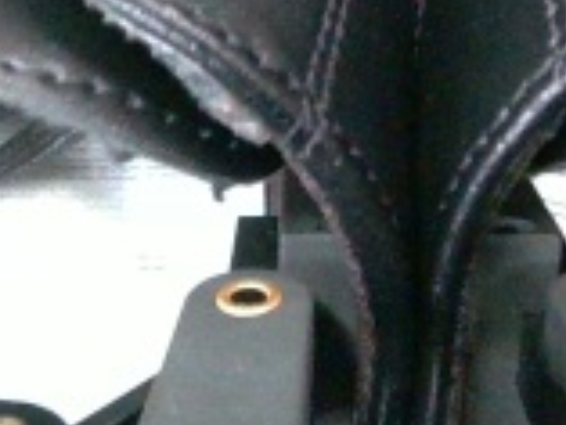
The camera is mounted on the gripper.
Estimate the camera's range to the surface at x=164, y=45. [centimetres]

About 6.5 cm

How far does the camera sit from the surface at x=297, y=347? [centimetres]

About 7.0 cm

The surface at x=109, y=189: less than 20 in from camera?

Yes

